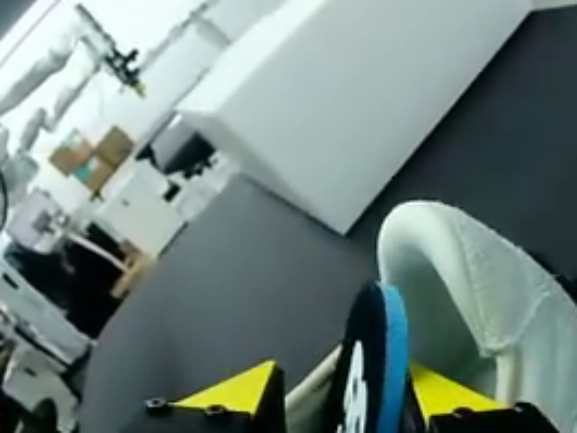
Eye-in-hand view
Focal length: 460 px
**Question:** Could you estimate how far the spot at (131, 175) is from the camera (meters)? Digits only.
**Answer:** 3.62

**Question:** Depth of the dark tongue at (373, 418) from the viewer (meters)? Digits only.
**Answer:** 0.09

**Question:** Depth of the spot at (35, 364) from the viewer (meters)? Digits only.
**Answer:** 2.26

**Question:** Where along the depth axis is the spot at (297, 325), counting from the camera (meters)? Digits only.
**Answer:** 0.33

